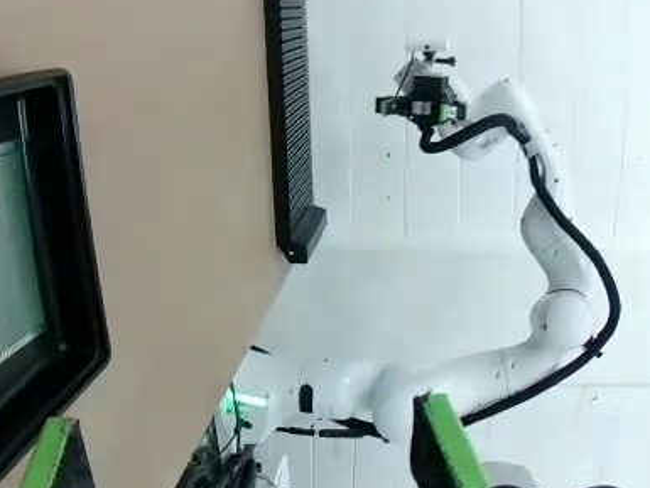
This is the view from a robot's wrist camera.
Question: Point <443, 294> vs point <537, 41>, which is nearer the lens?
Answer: Point <537, 41>.

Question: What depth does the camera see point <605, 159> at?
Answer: 195 cm.

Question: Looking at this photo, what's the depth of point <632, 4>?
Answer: 176 cm.

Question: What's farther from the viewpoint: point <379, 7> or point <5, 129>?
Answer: Point <379, 7>.

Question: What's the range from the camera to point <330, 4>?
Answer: 193 cm.

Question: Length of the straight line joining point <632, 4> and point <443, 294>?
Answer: 122 cm.

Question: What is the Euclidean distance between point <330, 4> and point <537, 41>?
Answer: 70 cm.

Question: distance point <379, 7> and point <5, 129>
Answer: 180 cm.

